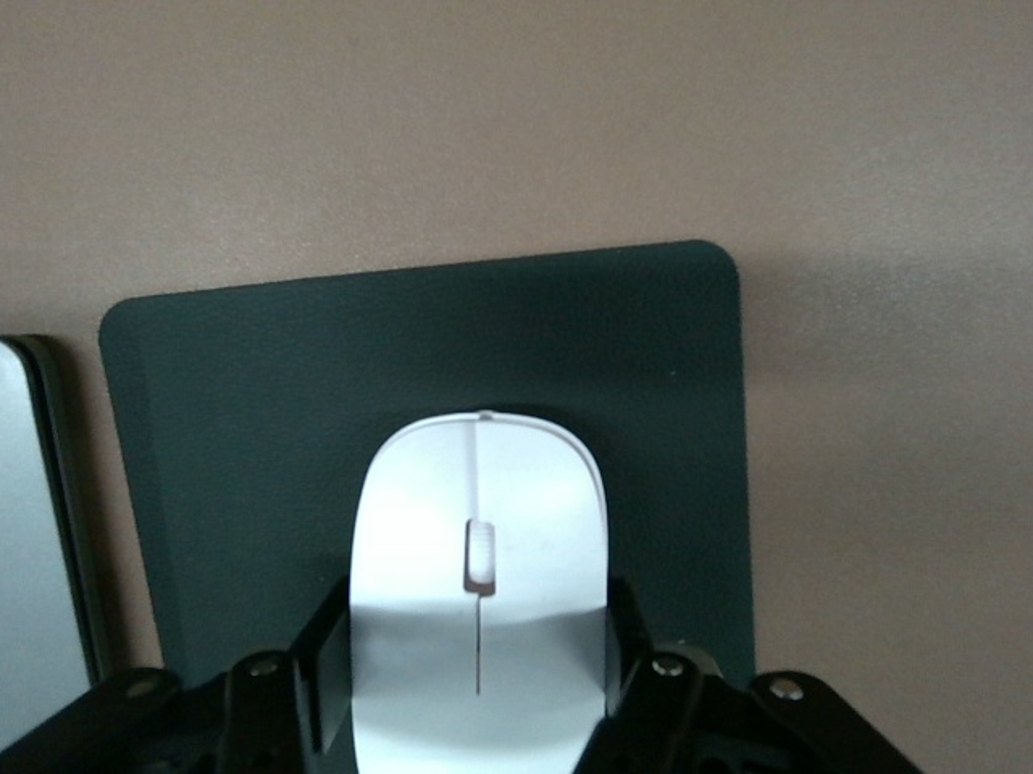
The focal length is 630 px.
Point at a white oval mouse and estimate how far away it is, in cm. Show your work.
Location: (478, 547)
Edge pixels: (351, 592), (606, 592)
Size in pixels = 606 - 351 = 255 px
Real size ~ 5.5 cm
Depth = focal length * real size / size in pixels = 630 * 5.5 / 255 = 13.6 cm
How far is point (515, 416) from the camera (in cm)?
13.7
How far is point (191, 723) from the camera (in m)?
0.105
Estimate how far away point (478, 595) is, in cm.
13.3
